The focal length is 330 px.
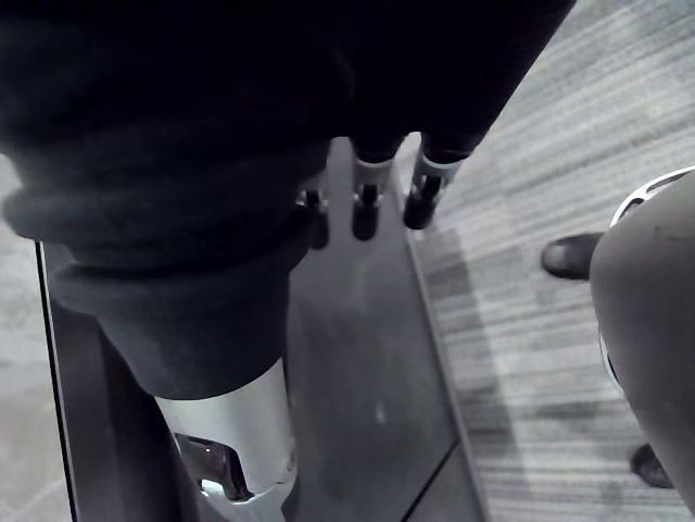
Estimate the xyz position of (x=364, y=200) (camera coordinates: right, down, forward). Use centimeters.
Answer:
(1.4, -4.1, 18.5)

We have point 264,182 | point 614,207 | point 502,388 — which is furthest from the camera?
point 502,388

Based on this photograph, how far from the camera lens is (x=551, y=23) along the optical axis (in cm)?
6.2

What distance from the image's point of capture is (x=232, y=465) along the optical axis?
0.069 m

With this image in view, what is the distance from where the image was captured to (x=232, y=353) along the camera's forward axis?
62 mm

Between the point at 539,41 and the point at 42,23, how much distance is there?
0.080m

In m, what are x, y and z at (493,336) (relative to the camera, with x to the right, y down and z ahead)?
(0.280, 0.113, 0.605)

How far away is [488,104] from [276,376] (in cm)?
8.2

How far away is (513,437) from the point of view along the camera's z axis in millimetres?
586

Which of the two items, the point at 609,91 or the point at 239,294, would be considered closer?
the point at 239,294

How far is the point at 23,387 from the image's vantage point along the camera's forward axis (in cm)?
10.8

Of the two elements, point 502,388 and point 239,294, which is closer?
point 239,294

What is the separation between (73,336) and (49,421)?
0.029 meters

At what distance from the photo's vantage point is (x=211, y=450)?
67 mm

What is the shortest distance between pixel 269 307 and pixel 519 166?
0.643 meters

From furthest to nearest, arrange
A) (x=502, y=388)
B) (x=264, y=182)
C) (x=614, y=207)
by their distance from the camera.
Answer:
1. (x=502, y=388)
2. (x=614, y=207)
3. (x=264, y=182)

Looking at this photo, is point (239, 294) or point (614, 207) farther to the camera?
point (614, 207)

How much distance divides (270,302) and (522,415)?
0.655 metres

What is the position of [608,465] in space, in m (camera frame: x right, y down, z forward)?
(0.415, 0.295, 0.506)

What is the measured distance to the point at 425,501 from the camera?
31.2 centimetres

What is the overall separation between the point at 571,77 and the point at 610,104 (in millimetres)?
78

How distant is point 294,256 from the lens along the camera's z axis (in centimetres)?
6.5

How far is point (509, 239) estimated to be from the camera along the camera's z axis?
59.0 centimetres
